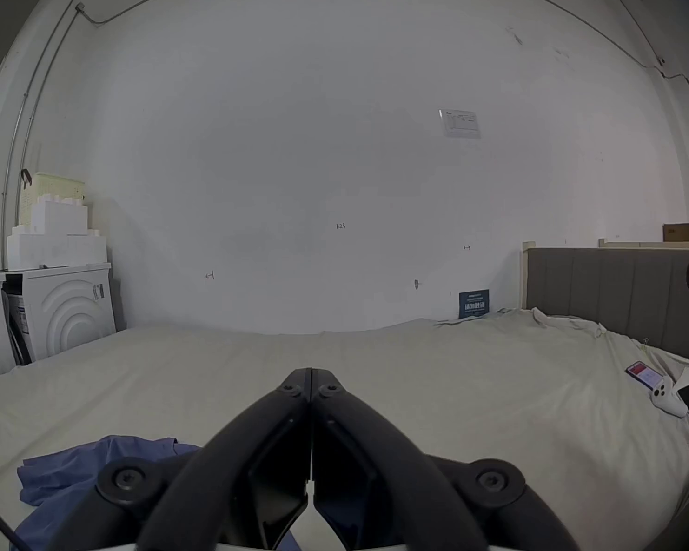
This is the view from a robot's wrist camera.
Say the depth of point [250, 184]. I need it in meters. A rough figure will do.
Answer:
1.13 m
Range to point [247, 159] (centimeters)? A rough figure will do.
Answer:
111 cm
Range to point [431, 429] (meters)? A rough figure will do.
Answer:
0.45 m
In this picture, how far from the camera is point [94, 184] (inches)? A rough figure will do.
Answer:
42 in
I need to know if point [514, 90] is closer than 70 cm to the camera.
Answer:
No
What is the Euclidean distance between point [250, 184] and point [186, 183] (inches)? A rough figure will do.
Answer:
14 in
